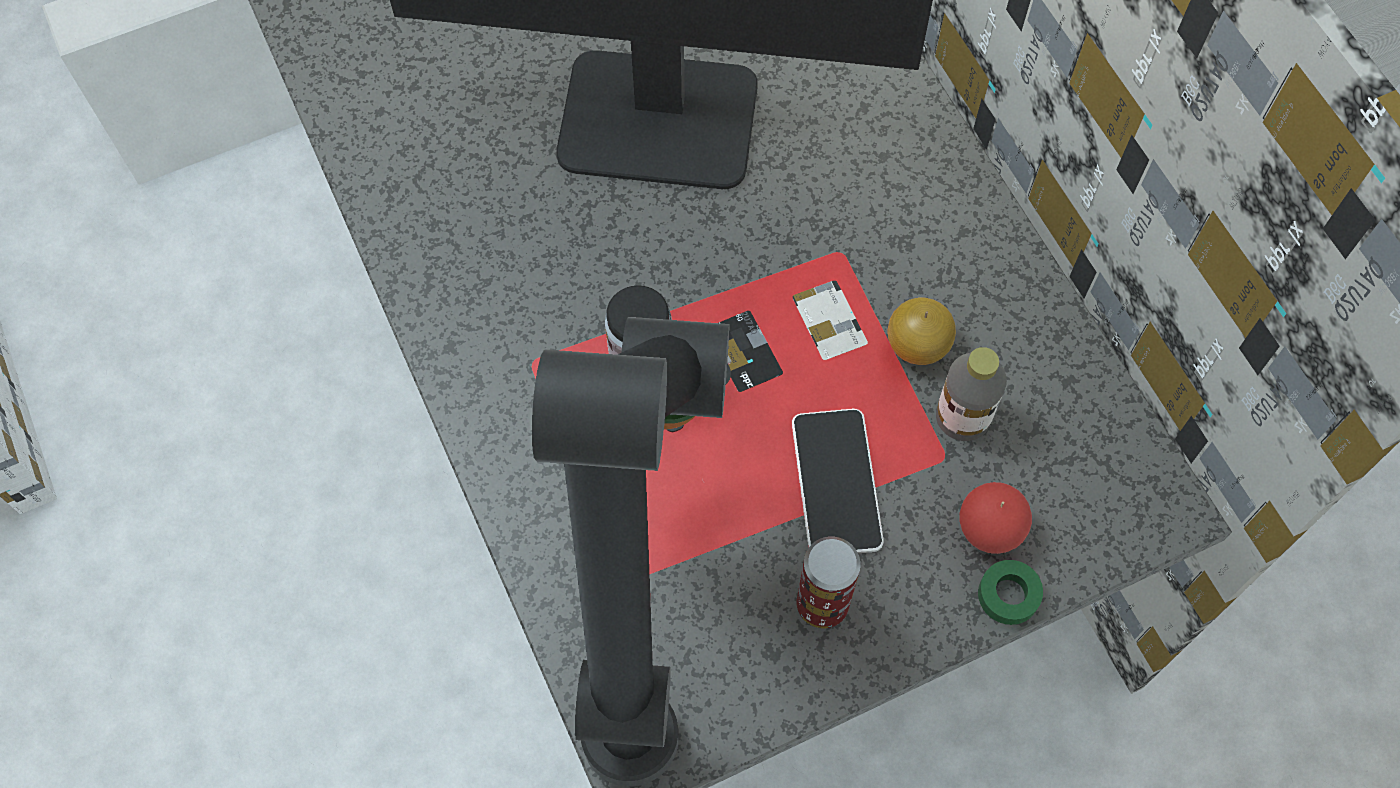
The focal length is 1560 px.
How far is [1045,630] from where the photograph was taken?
2466 mm

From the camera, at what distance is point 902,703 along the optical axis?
7.933 feet

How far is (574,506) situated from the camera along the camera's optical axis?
1058mm

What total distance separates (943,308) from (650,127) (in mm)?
413

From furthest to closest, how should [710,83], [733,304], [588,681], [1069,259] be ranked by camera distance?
[1069,259], [710,83], [733,304], [588,681]

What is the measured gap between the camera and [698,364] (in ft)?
3.763

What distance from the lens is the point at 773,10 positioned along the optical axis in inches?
63.16

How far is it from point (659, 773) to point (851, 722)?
96.8cm

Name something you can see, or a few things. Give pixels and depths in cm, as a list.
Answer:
- bottle (971, 395): 156.0 cm

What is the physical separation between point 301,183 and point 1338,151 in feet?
6.311

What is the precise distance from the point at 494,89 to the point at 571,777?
1.085 m

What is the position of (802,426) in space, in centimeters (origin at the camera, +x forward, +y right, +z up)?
(164.7, 10.8, -3.4)

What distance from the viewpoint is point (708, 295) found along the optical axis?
1.722m

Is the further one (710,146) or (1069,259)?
(1069,259)

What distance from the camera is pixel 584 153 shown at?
178.8 centimetres

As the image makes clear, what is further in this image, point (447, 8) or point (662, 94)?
point (662, 94)

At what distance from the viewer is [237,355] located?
267.2 centimetres

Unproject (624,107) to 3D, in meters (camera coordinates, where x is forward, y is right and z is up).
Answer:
(1.815, -0.088, 0.334)
